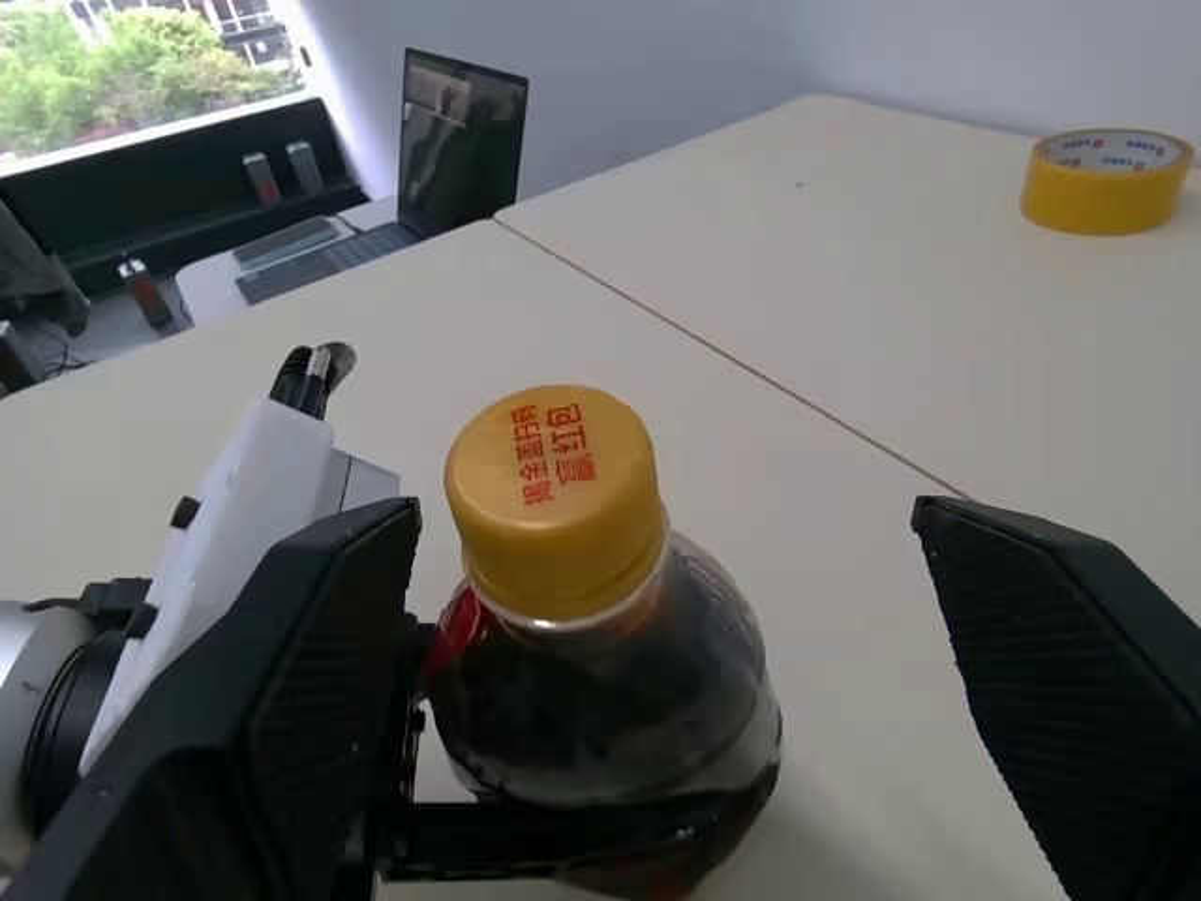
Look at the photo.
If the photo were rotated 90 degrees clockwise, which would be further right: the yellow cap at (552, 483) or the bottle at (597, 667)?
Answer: the yellow cap
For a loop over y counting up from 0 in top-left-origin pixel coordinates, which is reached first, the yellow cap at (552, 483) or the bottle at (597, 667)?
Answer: the yellow cap
